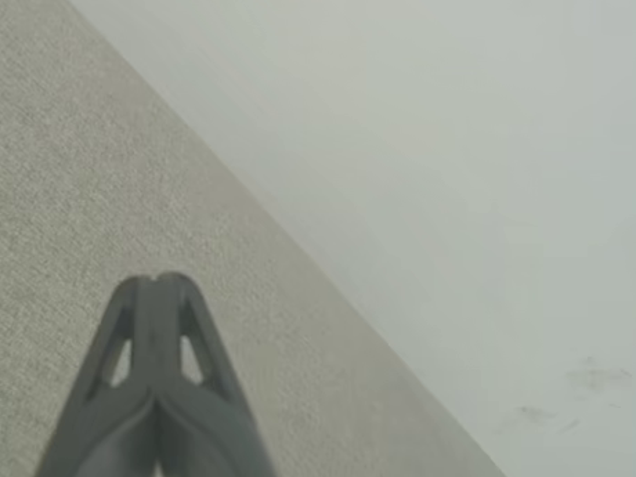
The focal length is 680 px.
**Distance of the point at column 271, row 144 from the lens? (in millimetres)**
702 mm.

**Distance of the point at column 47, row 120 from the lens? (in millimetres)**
295 mm.

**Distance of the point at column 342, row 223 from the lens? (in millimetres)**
765 mm.

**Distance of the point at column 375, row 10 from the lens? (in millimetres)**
628 mm.

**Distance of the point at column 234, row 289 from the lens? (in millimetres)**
361 mm.

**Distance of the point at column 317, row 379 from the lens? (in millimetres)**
392 mm.

